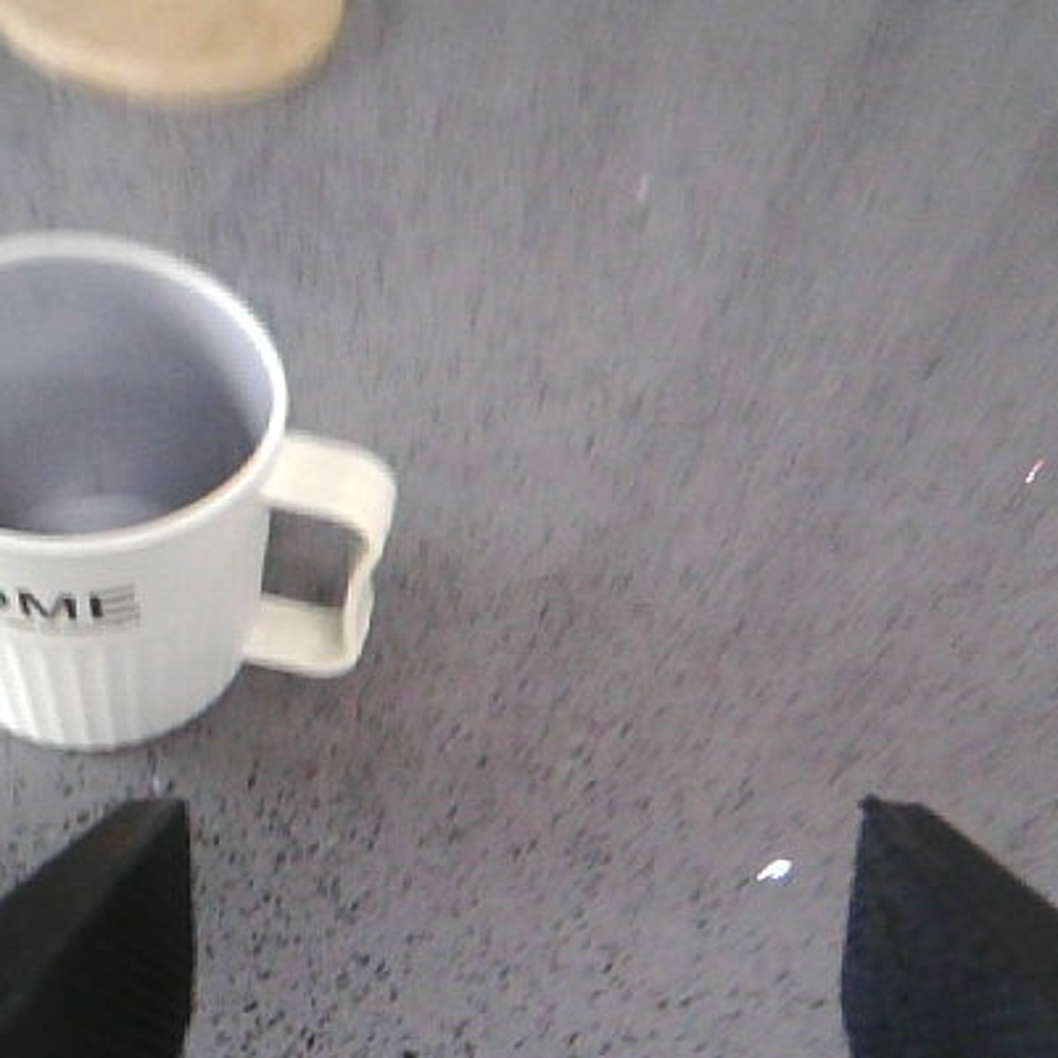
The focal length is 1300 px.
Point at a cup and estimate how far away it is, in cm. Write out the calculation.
Location: (85, 346)
Edge pixels: (23, 234), (221, 692)
Size in the image = sqrt((221 - 23)^2 + (692 - 234)^2) = 499 px
Real size: about 11.6 cm
Distance from the camera = focal length * real size / size in the image = 1300 * 11.6 / 499 = 30.2 cm
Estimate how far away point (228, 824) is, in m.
0.32
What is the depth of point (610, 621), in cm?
37.8
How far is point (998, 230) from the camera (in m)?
0.52
